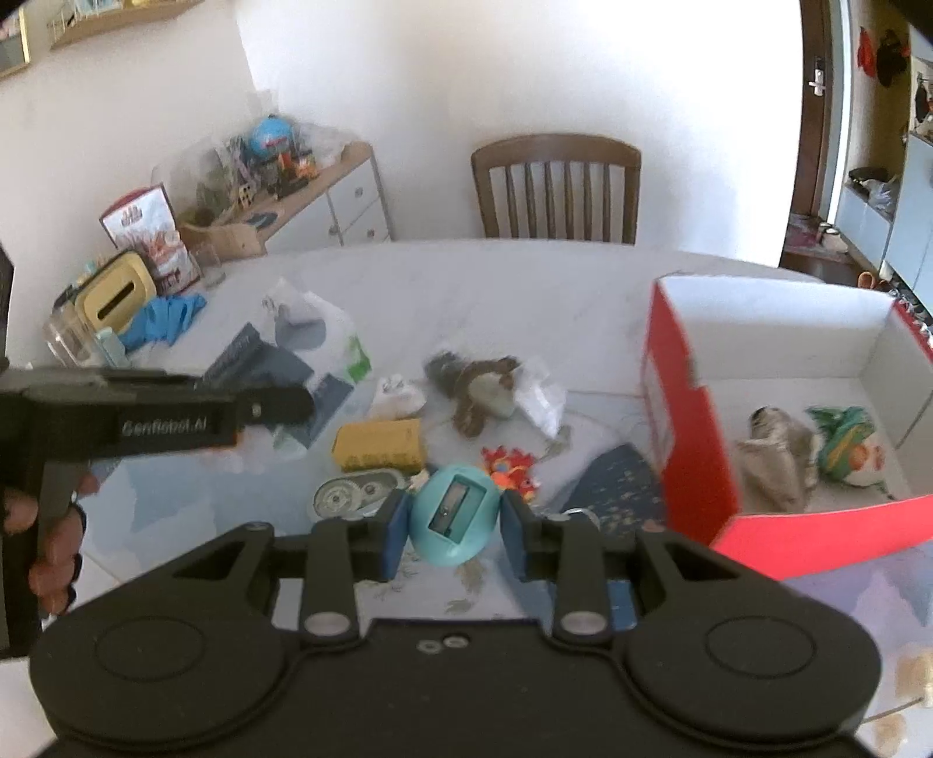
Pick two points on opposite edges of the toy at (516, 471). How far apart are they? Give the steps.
True size ≈ 5.1 cm
Edge pixels: (481, 452), (537, 483)
Size in pixels = √((537 - 481)² + (483 - 452)²) = 64 px
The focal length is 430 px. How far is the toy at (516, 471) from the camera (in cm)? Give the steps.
Depth = focal length × true size / size in pixels = 430 × 5.1 / 64 = 34.3 cm
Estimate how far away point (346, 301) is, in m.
0.563
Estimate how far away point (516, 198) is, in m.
1.122
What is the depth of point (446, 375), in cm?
38.9
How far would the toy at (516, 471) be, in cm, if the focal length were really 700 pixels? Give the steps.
Depth = focal length × true size / size in pixels = 700 × 5.1 / 64 = 55.8 cm
